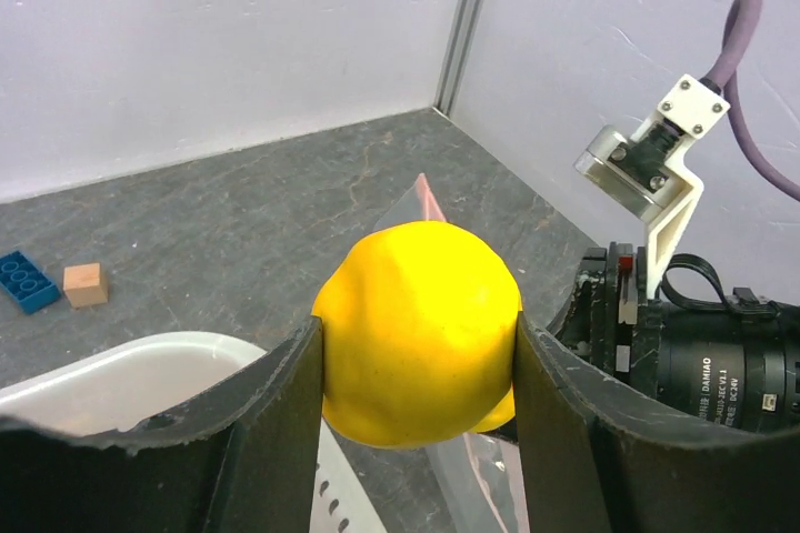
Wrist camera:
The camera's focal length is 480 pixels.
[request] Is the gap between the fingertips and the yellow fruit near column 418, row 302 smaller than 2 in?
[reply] yep
